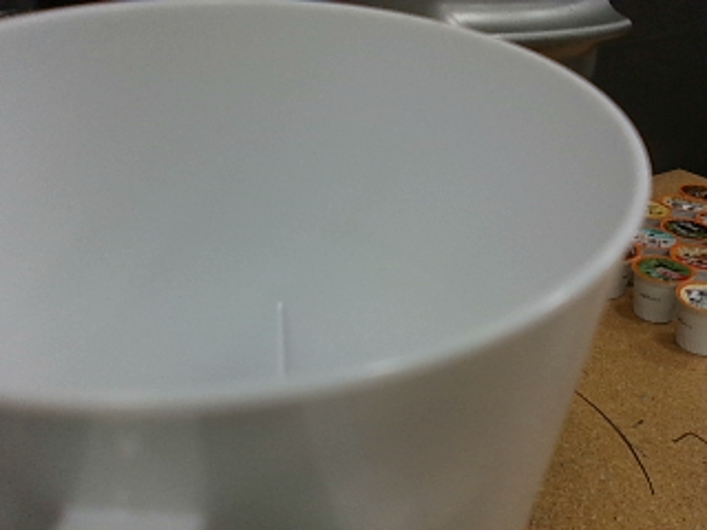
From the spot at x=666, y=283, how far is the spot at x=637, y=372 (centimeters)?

9.0 cm

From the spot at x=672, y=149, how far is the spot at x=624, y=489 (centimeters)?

61.5 cm

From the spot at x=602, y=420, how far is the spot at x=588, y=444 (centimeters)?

2.9 cm

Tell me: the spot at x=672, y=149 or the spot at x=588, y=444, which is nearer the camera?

the spot at x=588, y=444

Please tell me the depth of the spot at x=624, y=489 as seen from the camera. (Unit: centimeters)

41.8 cm

